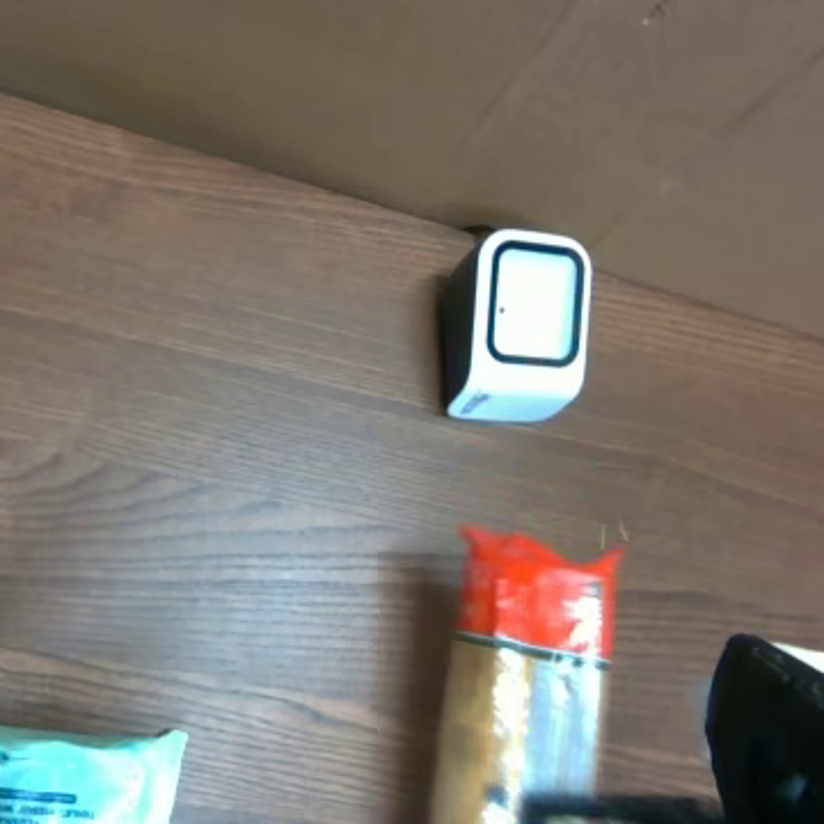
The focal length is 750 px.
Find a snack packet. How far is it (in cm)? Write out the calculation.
Position in the image: (536, 626)
Edge pixels: (448, 674), (603, 692)
Size in pixels = √((603 − 448)² + (692 − 674)²) = 156 px
Physical size ≈ 8.8 cm
Depth = focal length × physical size ÷ size in pixels = 750 × 8.8 ÷ 156 = 42.3 cm
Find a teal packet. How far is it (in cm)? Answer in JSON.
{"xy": [33, 777], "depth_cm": 40.3}
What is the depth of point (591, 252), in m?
0.63
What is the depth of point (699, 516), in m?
0.60
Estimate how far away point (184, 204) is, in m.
0.56
